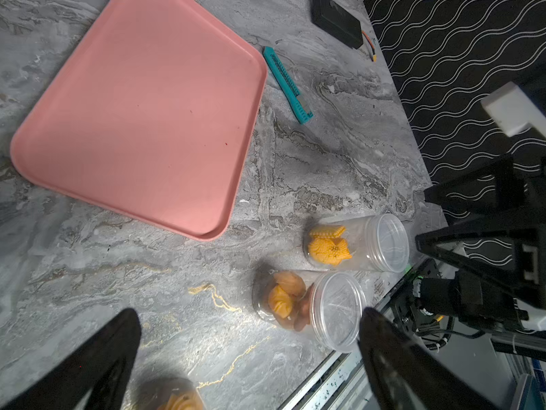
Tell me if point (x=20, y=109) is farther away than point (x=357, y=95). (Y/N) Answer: N
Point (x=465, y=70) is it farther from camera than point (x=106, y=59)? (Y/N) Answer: Y
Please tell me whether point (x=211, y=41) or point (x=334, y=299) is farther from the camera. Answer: point (x=211, y=41)
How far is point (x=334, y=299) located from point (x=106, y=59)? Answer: roughly 0.347 meters
